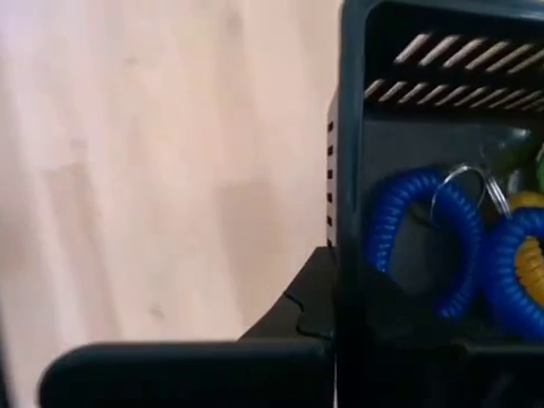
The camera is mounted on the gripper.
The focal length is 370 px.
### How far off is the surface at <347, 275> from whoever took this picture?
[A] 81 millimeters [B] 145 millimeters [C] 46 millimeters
A

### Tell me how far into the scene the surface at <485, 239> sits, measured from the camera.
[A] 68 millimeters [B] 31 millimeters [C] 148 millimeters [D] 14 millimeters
C

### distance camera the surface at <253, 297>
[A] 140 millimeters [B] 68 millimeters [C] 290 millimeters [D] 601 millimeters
C

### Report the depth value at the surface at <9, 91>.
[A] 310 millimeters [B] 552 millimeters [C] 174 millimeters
A

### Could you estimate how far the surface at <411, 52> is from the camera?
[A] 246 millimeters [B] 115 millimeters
B

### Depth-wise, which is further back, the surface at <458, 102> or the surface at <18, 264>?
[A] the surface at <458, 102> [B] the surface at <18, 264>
B

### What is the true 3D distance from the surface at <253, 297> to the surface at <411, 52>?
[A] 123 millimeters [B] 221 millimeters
B

